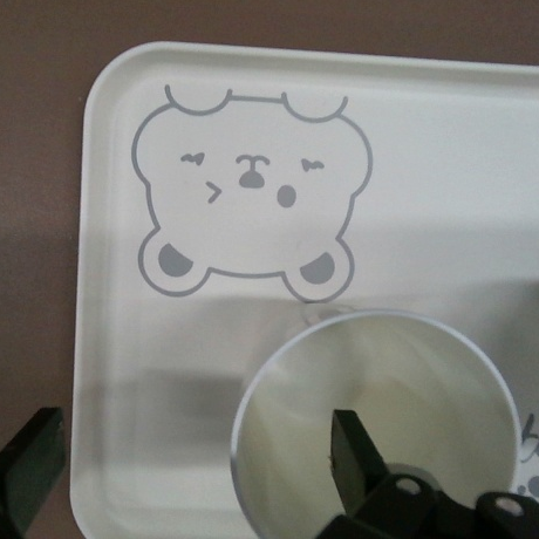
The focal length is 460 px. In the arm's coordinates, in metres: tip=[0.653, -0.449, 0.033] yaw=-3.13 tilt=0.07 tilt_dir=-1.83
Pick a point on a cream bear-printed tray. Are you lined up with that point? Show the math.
Cream bear-printed tray: at (260, 182)
Where the gripper would land: (201, 401)
Gap right in the picture ≈ 0.027 m
Gap up in the picture ≈ 0.097 m
Picture right, in the arm's axes = (cos(yaw), sin(yaw)) = (cos(-3.13), sin(-3.13)) = (-1.000, -0.012)
Picture up, in the arm's axes = (-sin(yaw), cos(yaw)) = (0.012, -1.000)
Move = gap right · picture right + gap up · picture up = 0.027 · (-1.000, -0.012) + 0.097 · (0.012, -1.000) = (-0.026, -0.097) m
Target = tip + move = (0.653, -0.449) + (-0.026, -0.097) = (0.627, -0.546) m
Distance to move = √((-0.026)² + (-0.097)²) = 0.100 m
Lined up (within 0.02 m)? 0.100 ≥ 0.02, so no
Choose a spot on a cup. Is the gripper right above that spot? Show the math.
Cup: at (431, 401)
Where the gripper would land: (201, 401)
Gap right in the picture ≈ 0.086 m
Gap up in the picture ≈ 0.009 m
Picture right, in the arm's axes = (cos(yaw), sin(yaw)) = (cos(-3.13), sin(-3.13)) = (-1.000, -0.012)
Picture up, in the arm's axes = (-sin(yaw), cos(yaw)) = (0.012, -1.000)
Move = gap right · picture right + gap up · picture up = 0.086 · (-1.000, -0.012) + 0.009 · (0.012, -1.000) = (-0.086, -0.010) m
Target = tip + move = (0.653, -0.449) + (-0.086, -0.010) = (0.567, -0.459) m
Distance to move = √((-0.086)² + (-0.010)²) = 0.087 m
Lined up (within 0.02 m)? 0.087 ≥ 0.02, so no
